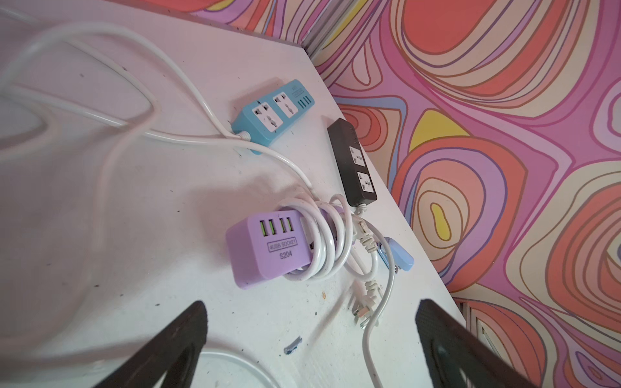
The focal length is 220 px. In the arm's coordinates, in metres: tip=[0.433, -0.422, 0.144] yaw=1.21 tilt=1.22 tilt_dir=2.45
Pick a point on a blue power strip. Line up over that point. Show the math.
Blue power strip: pixel (274, 111)
Where the gripper would land: (207, 334)
Offset right in the image ≈ 0.011 m
Offset up in the image ≈ 0.238 m
Image right, in the arm's axes = (cos(yaw), sin(yaw)) = (cos(1.21), sin(1.21)) = (0.353, 0.936)
Image up, in the arm's axes = (-sin(yaw), cos(yaw)) = (-0.936, 0.353)
Move = offset right × image right + offset up × image up = 0.011 × (0.353, 0.936) + 0.238 × (-0.936, 0.353) = (-0.219, 0.094) m
Target = tip + move = (0.433, -0.422) + (-0.219, 0.094) = (0.214, -0.328) m
Distance to move = √((-0.219)² + 0.094²) = 0.238 m
Lined up before moving (within 0.02 m)? 0.238 ≥ 0.02, so no
